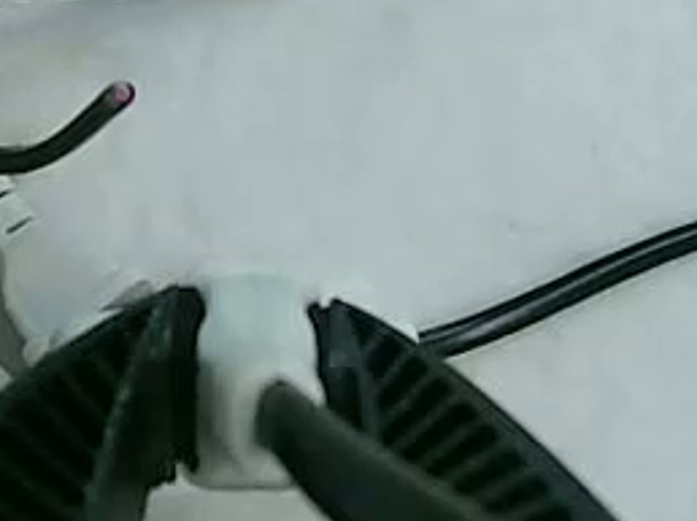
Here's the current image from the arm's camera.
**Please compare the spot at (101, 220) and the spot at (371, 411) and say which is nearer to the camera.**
spot at (371, 411)

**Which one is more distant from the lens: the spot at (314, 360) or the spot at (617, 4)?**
spot at (617, 4)

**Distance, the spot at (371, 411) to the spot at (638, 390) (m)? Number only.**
0.102

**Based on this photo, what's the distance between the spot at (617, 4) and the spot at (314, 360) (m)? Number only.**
0.126

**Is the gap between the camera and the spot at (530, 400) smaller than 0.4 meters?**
Yep.

